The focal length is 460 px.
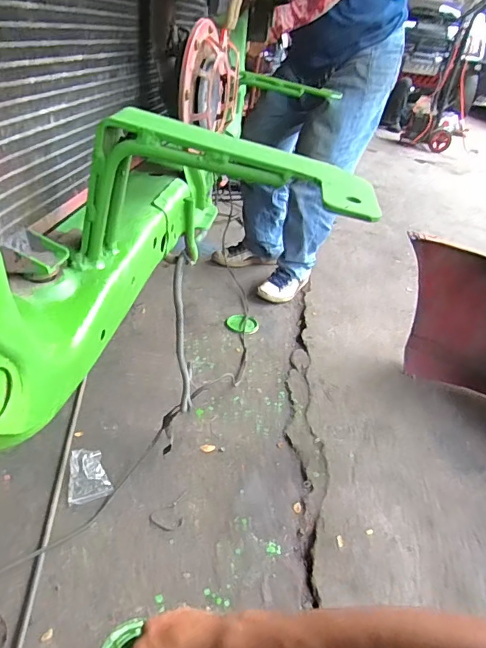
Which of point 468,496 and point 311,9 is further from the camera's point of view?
point 311,9

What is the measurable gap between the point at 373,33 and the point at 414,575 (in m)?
1.319

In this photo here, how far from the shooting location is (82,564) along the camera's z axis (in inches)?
29.09

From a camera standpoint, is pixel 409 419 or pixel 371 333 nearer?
pixel 409 419

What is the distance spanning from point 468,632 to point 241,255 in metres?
1.557

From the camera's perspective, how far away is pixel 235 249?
1.784 metres

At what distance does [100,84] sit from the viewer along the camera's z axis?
1.296 ft

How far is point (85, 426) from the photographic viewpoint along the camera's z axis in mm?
989

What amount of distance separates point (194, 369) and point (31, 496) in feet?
1.599

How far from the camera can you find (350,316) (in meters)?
1.508

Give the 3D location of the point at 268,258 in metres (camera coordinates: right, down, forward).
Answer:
(0.099, -0.254, 1.784)

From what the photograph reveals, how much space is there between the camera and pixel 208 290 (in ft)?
5.108

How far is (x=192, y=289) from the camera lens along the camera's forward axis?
1545 millimetres

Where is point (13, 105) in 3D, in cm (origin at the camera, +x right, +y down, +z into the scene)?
(-13.9, -13.2, 27.8)

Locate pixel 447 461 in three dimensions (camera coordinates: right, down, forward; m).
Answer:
(0.451, 0.303, 1.014)

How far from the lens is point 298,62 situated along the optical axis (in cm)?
137.1

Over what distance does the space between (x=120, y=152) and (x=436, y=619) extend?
0.373 meters

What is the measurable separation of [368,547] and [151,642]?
54.2 cm

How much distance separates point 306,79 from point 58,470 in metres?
1.264

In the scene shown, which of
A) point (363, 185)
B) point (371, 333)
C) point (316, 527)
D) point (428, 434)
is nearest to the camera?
point (363, 185)

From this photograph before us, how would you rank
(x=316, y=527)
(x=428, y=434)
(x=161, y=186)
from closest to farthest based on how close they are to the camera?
(x=161, y=186) < (x=316, y=527) < (x=428, y=434)

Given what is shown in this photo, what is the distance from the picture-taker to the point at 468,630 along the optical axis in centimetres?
30.2

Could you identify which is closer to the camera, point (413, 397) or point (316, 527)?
point (316, 527)
